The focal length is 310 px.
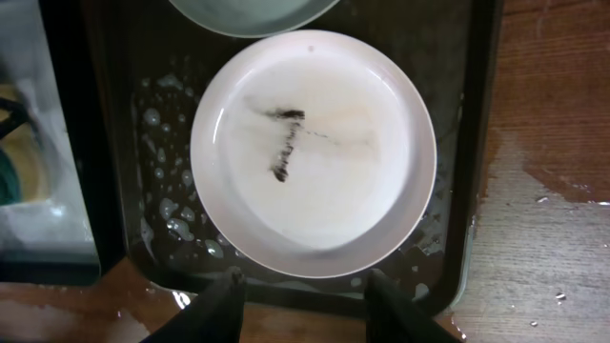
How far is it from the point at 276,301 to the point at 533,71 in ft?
0.888

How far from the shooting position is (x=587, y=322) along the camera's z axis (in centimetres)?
23.0

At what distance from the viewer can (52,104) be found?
0.300 metres

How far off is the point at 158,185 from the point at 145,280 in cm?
10.8

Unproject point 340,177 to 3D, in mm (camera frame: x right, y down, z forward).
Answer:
(31, 6, 250)

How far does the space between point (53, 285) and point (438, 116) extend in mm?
422

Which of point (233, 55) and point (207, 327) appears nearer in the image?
point (207, 327)

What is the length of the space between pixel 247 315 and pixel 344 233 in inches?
5.14

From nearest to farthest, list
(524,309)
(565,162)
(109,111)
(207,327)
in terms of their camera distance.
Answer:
(207,327) < (565,162) < (524,309) < (109,111)

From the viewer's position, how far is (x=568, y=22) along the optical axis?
199 millimetres

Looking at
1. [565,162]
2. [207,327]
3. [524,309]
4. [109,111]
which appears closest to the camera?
[207,327]

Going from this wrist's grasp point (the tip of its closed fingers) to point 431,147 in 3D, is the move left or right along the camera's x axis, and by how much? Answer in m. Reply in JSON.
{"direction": "right", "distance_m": 0.095}

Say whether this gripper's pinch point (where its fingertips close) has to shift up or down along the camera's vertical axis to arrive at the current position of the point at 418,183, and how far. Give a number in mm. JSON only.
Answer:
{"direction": "up", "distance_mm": 25}

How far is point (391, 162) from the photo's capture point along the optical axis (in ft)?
0.784

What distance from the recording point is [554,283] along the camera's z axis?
0.230m

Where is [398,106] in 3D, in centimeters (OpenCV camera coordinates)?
(7.2, -4.8, 23.1)

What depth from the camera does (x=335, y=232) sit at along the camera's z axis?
26.0 centimetres

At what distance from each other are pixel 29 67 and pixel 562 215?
1.575ft

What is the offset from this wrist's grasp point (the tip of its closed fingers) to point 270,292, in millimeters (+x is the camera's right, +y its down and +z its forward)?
(-29, 78, 190)

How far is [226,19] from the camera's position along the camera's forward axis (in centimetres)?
24.9

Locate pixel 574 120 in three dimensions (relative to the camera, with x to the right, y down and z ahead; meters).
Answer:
(0.185, -0.034, 0.208)

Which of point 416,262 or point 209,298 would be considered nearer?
point 209,298

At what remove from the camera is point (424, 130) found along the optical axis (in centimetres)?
22.8

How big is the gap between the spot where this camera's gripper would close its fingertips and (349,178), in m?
0.161

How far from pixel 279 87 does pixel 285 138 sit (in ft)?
0.136

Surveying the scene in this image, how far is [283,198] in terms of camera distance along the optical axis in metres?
0.265

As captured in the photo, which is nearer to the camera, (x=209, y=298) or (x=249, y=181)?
(x=209, y=298)
